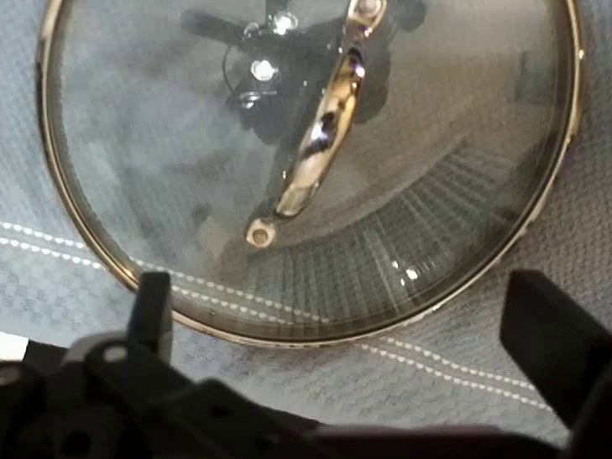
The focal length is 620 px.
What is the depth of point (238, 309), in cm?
33.9
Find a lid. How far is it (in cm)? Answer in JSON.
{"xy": [320, 170], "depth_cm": 23.5}
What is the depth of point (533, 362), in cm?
14.7
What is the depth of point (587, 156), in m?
0.300
